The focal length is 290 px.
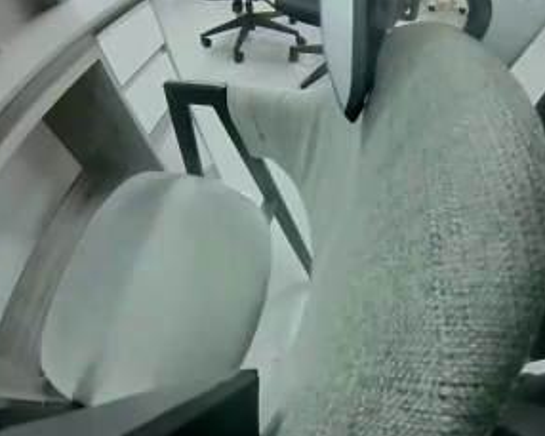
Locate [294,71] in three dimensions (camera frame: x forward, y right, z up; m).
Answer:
(1.601, 0.110, 0.863)

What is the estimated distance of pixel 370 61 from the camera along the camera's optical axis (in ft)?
0.446

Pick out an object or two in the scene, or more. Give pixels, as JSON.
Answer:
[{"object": "backrest", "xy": [433, 248]}]

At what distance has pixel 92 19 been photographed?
1.538ft

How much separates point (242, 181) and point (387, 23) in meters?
1.088

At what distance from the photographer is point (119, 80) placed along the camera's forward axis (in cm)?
62.9

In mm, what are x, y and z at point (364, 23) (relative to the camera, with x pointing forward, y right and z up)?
(124, 42, 97)

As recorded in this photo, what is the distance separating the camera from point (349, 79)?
14.2cm

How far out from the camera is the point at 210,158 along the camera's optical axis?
1.140m

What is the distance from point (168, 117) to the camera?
0.855 metres

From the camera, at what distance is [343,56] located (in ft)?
0.449

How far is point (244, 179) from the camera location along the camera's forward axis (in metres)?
1.206
